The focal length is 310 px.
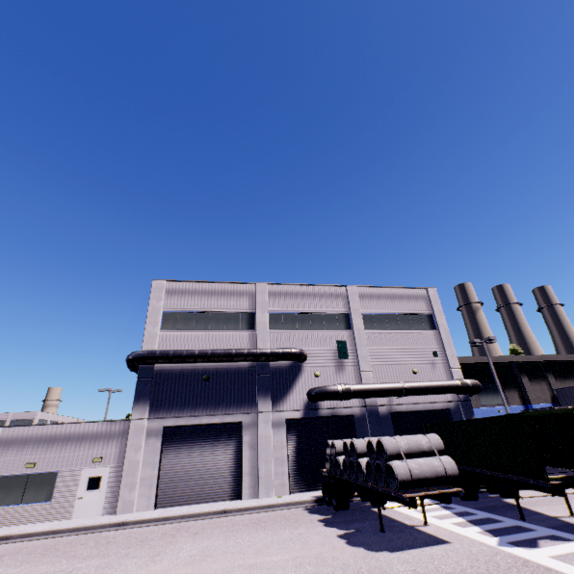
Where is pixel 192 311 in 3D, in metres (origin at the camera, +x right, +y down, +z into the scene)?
(-7.29, 2.06, 23.97)

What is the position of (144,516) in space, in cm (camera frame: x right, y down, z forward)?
(-747, 1223, 1649)

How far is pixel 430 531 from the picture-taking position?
1123 centimetres

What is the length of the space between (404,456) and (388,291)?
18.6m

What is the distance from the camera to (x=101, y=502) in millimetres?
17943

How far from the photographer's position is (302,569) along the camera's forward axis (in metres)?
8.84

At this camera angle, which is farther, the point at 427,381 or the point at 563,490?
the point at 427,381

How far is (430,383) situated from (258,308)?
1428 cm

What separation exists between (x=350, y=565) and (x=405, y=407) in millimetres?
16318

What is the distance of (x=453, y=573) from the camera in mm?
7815

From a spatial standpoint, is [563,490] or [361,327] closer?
[563,490]

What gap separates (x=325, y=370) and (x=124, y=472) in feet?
46.8

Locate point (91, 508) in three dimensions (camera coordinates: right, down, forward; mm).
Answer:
(-10989, 12660, 17735)

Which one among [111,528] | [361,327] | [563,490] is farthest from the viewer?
[361,327]

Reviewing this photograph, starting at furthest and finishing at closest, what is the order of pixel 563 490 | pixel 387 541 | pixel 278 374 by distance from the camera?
pixel 278 374
pixel 563 490
pixel 387 541

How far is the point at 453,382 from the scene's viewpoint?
76.7ft

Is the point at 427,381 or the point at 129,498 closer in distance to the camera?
the point at 129,498

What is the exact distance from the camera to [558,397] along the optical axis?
37.0 metres

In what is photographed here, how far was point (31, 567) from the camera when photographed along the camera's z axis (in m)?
10.9

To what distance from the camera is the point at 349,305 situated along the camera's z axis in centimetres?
2638

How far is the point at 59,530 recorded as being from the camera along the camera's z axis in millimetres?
15230

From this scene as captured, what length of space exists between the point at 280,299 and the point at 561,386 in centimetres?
3913

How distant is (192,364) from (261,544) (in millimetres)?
12853
